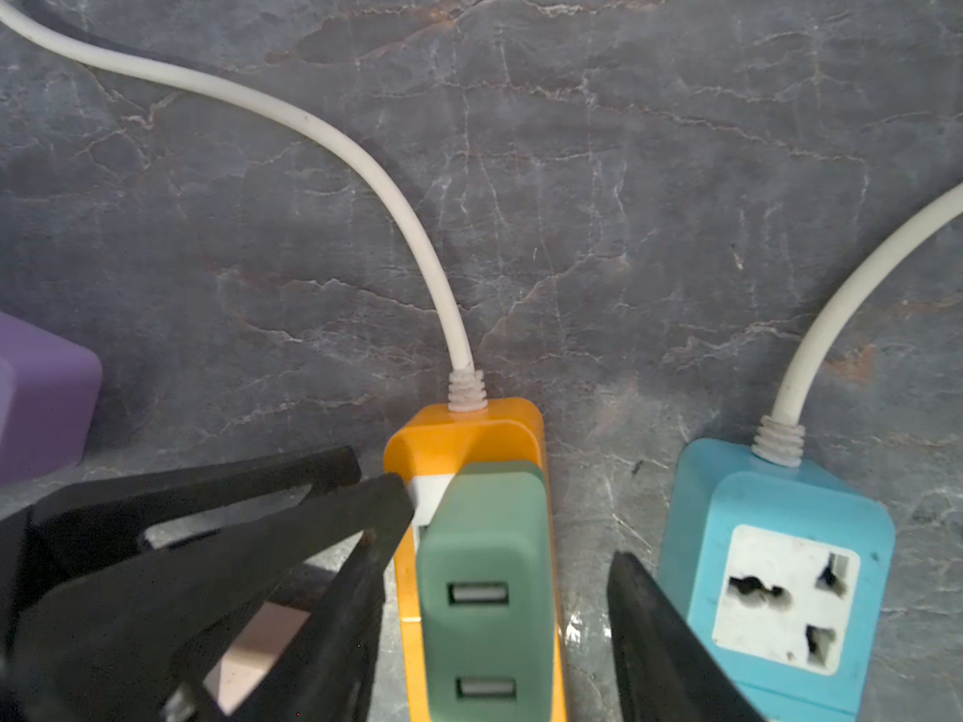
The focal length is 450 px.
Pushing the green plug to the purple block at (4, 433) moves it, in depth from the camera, farther
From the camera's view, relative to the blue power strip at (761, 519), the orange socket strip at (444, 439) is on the left.
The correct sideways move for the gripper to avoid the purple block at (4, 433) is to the right.
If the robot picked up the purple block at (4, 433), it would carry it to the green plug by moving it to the right in the frame.
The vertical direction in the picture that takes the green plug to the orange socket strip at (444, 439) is up.
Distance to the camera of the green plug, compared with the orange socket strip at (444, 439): closer.
